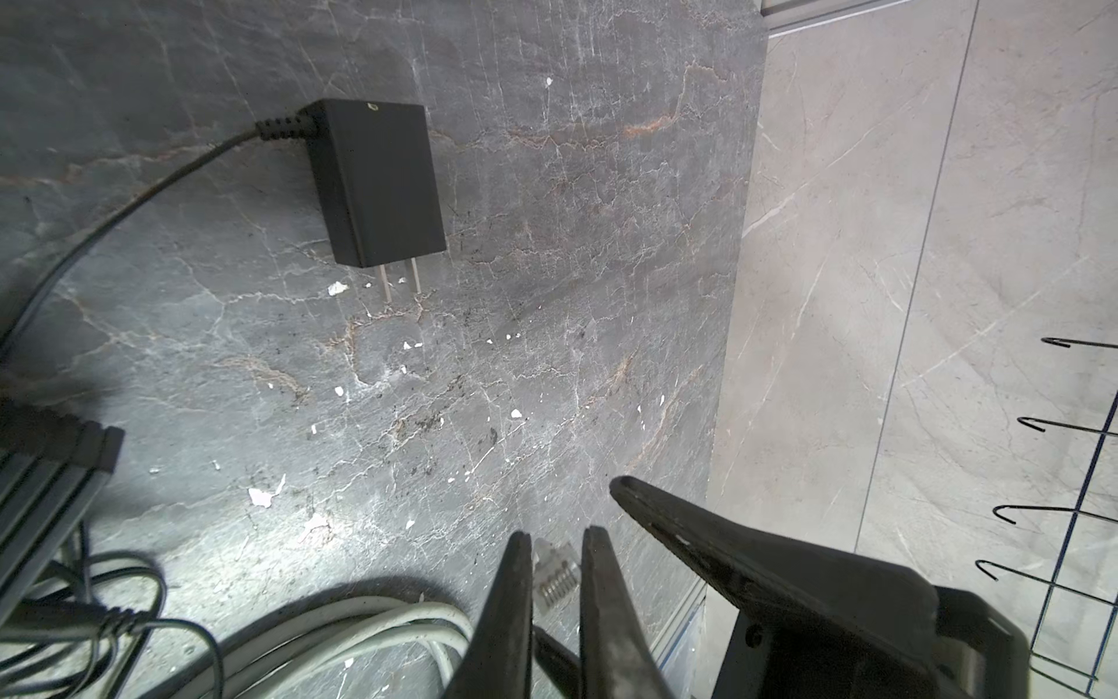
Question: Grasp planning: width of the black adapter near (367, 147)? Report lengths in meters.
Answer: The width across the black adapter near (367, 147) works out to 0.039 m.

